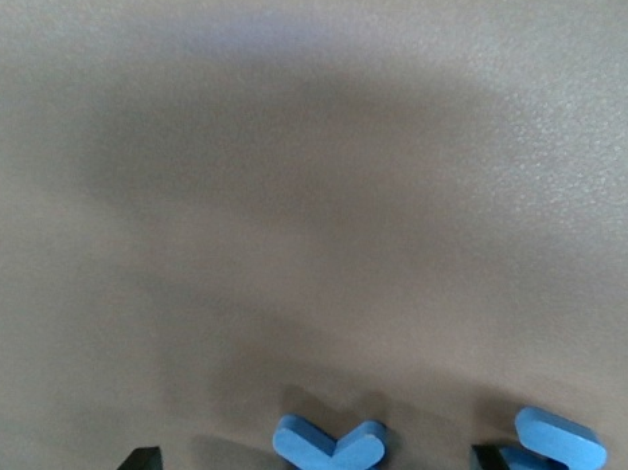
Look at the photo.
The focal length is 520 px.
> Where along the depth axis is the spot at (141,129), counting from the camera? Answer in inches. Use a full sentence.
Seen from the camera, the spot at (141,129) lies at a depth of 5.4 in.
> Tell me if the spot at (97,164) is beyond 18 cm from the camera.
No.
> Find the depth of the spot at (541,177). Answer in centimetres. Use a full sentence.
The camera sees the spot at (541,177) at a depth of 12.4 cm.
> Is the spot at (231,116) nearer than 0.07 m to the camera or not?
No.
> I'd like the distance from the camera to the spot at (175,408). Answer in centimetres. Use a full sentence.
In this image, the depth of the spot at (175,408) is roughly 15.4 cm.
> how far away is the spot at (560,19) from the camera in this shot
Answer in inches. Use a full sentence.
Relative to the camera, the spot at (560,19) sits at a depth of 4.6 in.
